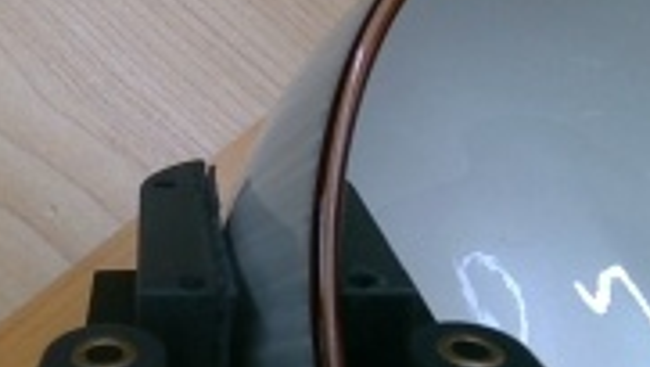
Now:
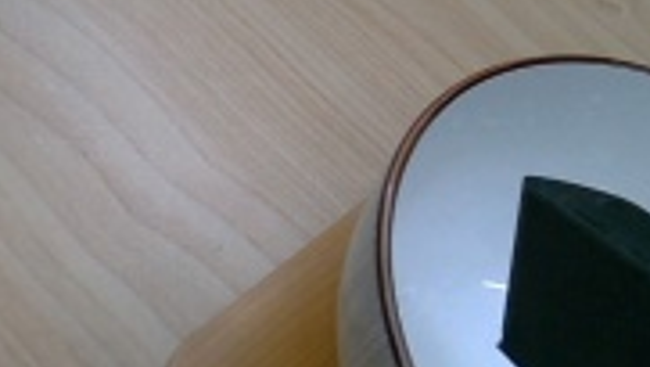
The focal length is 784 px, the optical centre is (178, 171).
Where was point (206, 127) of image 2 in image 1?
[50, 63]
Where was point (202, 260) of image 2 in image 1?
[32, 225]
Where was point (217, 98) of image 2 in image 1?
[66, 28]
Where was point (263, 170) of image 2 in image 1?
[119, 111]
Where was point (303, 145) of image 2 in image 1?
[171, 79]
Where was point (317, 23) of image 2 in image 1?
out of view
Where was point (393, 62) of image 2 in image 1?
out of view
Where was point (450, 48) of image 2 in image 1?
out of view
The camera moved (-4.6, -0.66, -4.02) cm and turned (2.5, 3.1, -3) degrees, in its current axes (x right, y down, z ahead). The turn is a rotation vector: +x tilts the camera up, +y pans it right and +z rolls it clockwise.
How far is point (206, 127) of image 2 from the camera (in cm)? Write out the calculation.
Same point in image 1: (50, 63)
Lens distortion: small
With the camera's turn undone = (50, 63) rotated by (-2.5, -3.1, 3) degrees = (12, 89)
Parallax in x = 12 - 206 = -194 px
Pixels from centre = 12 - 178 = -166 px
Depth = (focal length * move right - pixels from centre * move ahead) / parallax = (784 * (-4.6) - (-166) * (-4.02)) / (-194) = (-3606.4 - 667.32) / (-194) = -4273.72 / (-194) = 22.0 cm
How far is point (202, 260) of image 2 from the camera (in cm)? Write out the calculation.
Same point in image 1: (32, 225)
Lens distortion: small
With the camera's turn undone = (32, 225) rotated by (-2.5, -3.1, 3) degrees = (-17, 251)
Parallax in x = -17 - 202 = -219 px
Pixels from centre = -17 - 178 = -195 px
Depth = (focal length * move right - pixels from centre * move ahead) / parallax = (784 * (-4.6) - (-195) * (-4.02)) / (-219) = (-3606.4 - 783.9) / (-219) = -4390.3 / (-219) = 20.0 cm
